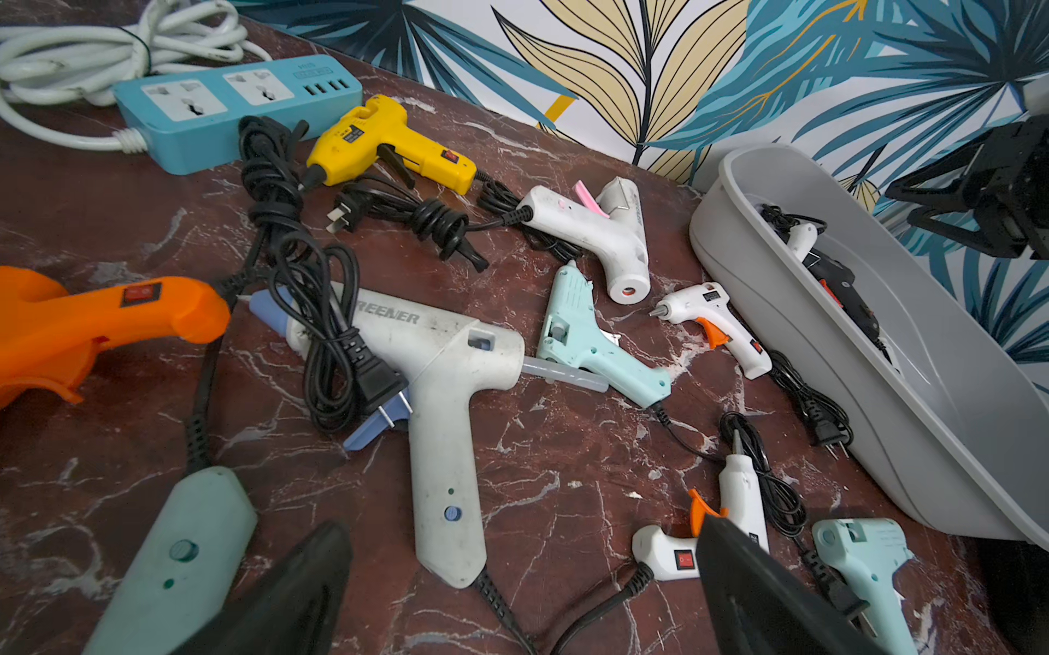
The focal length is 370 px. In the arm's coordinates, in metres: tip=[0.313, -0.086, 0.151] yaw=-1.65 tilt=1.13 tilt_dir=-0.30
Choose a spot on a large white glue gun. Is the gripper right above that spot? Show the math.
Large white glue gun: at (457, 356)
Where the gripper would land: (422, 566)
Offset right in the picture ≈ 0.000 m
Offset up in the picture ≈ 0.102 m
Picture right, in the arm's axes = (cos(yaw), sin(yaw)) = (cos(-1.65), sin(-1.65)) = (-0.079, -0.997)
Picture up, in the arm's axes = (-sin(yaw), cos(yaw)) = (0.997, -0.079)
Move = offset right · picture right + offset up · picture up = 0.000 · (-0.079, -0.997) + 0.102 · (0.997, -0.079) = (0.102, -0.008) m
Target = tip + move = (0.313, -0.086) + (0.102, -0.008) = (0.415, -0.094) m
Length of the move = √(0.102² + (-0.008)²) = 0.102 m
Lined up (within 0.02 m)? 0.102 ≥ 0.02, so no
